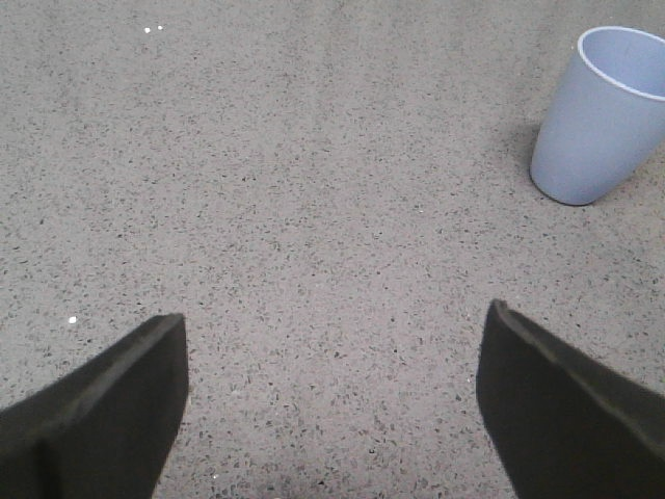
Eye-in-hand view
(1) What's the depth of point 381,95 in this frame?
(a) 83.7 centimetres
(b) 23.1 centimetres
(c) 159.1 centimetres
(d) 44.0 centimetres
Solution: (d) 44.0 centimetres
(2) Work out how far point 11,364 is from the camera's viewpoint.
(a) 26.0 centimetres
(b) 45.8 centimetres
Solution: (a) 26.0 centimetres
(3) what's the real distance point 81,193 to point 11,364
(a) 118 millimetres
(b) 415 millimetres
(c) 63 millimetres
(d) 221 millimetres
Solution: (a) 118 millimetres
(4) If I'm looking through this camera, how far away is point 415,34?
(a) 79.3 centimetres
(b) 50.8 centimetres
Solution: (b) 50.8 centimetres
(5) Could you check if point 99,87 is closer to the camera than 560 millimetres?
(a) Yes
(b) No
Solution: (a) Yes
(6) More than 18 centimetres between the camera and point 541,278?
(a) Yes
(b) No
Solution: (a) Yes
